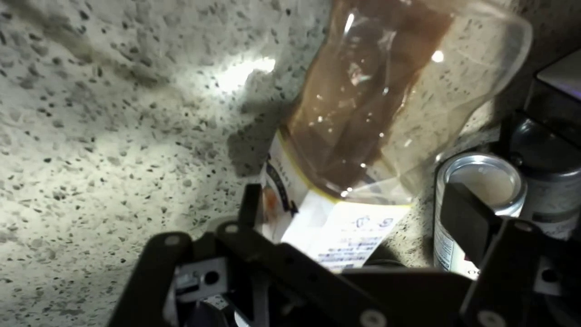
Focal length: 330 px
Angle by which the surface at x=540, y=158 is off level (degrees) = 62
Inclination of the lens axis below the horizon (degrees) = 45
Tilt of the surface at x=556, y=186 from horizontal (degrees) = 35
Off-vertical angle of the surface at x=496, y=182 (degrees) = 3
